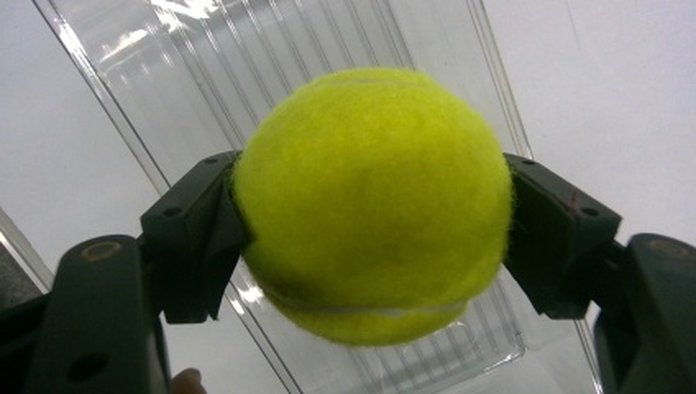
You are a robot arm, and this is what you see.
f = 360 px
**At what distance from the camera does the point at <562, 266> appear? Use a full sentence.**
Relative to the camera, the point at <562, 266> sits at a depth of 7.1 cm.

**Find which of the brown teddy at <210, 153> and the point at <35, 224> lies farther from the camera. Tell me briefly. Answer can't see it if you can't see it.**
can't see it

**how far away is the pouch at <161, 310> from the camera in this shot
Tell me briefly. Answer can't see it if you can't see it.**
can't see it

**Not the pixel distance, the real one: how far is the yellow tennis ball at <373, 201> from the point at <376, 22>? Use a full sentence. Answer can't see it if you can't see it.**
The distance separating the yellow tennis ball at <373, 201> and the point at <376, 22> is roughly 12.6 cm.

